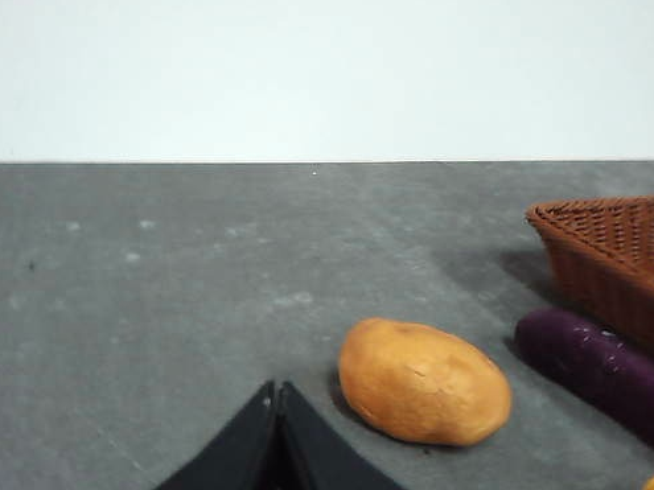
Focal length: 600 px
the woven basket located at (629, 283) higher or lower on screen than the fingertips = higher
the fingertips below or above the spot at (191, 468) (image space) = above
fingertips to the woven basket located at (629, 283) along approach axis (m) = 0.277
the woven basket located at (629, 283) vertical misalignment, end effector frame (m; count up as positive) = -0.076
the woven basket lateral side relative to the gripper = right
